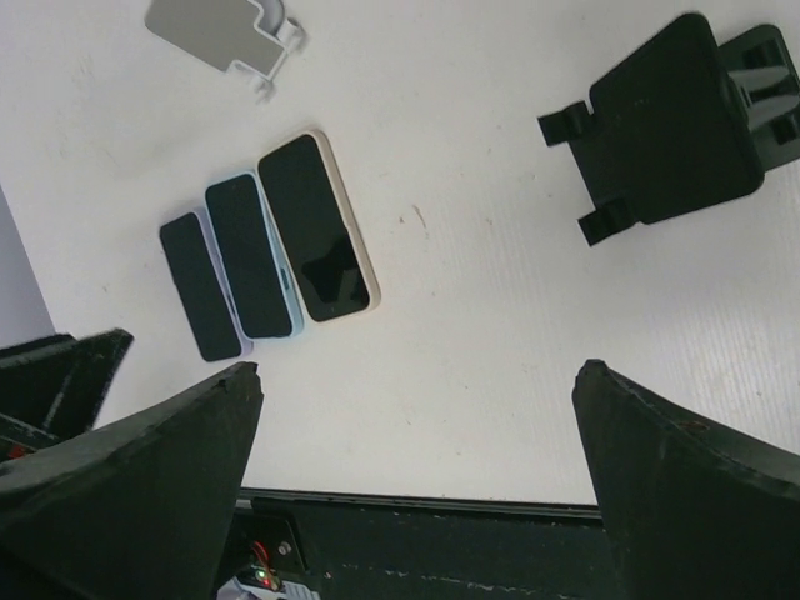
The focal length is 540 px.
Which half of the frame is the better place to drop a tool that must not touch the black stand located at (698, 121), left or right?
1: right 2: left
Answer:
2: left
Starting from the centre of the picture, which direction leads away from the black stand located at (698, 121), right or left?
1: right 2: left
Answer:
2: left
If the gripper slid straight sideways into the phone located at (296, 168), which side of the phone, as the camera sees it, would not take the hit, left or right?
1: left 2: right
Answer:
1: left
